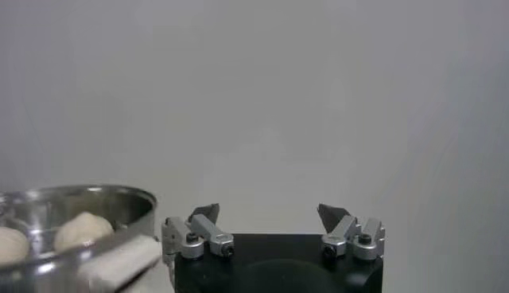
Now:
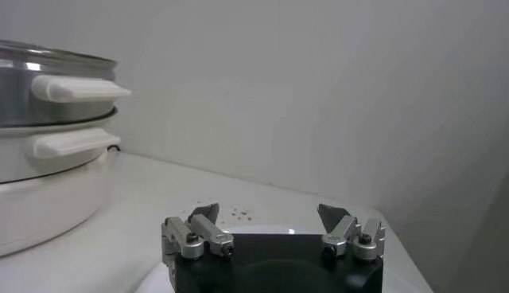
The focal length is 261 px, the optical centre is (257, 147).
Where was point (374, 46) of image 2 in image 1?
[419, 132]
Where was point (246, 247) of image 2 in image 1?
on the gripper
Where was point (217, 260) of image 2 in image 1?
on the gripper
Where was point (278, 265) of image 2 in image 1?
on the gripper
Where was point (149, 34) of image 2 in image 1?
[187, 145]
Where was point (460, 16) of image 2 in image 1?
out of view
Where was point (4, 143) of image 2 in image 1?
out of view
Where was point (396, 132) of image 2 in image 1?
[470, 224]
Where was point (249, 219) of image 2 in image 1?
out of view
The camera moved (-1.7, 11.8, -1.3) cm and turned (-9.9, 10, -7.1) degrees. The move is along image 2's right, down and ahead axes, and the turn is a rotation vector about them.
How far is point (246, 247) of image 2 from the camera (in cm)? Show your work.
Same point in image 1: it moves with the camera, so can't triangulate
Depth by eye ≈ 15.5 cm
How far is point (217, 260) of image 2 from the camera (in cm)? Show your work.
Same point in image 1: it moves with the camera, so can't triangulate
Depth by eye ≈ 14.0 cm
